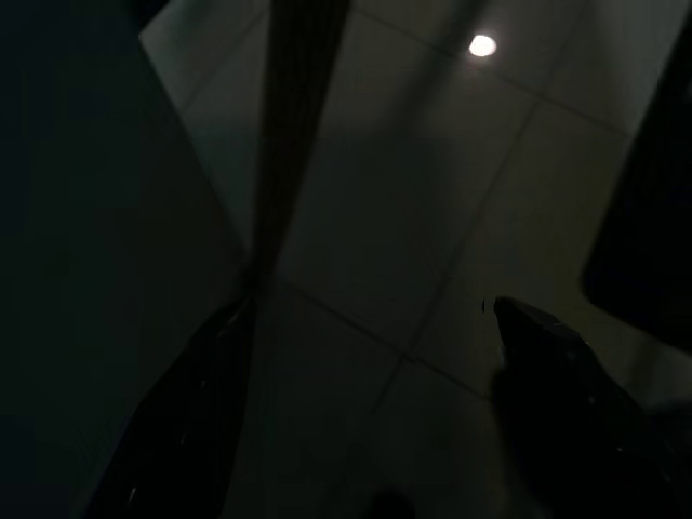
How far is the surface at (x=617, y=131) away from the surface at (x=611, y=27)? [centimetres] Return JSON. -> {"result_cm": 25.0}
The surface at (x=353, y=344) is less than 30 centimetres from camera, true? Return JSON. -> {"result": false}
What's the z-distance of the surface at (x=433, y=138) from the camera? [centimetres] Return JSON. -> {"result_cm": 82.2}
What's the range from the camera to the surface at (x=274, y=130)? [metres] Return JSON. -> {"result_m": 0.367}
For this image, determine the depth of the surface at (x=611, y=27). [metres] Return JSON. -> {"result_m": 0.905}
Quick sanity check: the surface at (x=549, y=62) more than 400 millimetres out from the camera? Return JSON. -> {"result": true}
